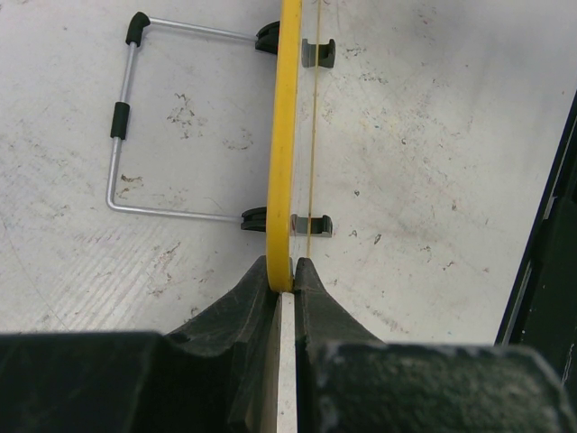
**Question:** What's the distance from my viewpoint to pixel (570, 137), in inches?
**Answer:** Depth: 18.0 in.

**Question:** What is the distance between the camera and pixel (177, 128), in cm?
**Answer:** I'd estimate 30.8 cm.

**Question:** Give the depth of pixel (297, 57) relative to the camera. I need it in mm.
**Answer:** Roughly 104 mm.

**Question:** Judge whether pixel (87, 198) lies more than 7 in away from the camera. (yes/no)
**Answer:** yes

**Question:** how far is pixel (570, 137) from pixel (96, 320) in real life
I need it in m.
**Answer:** 0.534 m or so.

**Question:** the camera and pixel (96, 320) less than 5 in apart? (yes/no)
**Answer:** no

